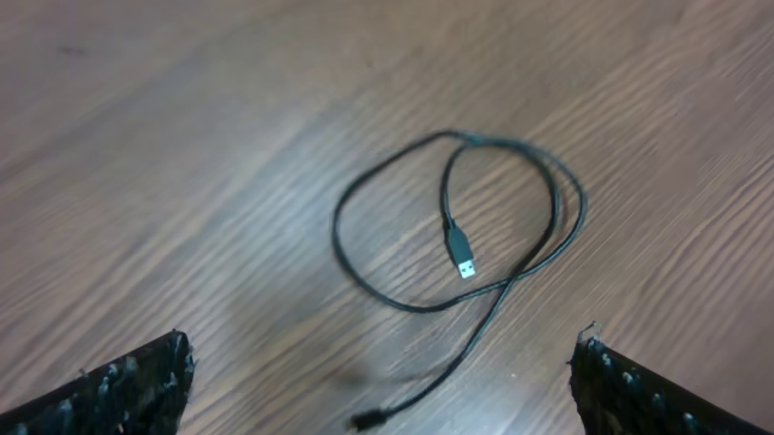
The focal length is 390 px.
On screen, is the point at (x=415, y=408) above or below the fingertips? In the frame, the point at (x=415, y=408) is below the fingertips.
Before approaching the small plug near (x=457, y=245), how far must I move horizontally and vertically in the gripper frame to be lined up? Shift 5.6 centimetres right and 8.5 centimetres down.
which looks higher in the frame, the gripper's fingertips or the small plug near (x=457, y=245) The small plug near (x=457, y=245) is higher in the frame.
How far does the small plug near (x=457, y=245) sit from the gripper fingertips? The gap is 22.5 centimetres.
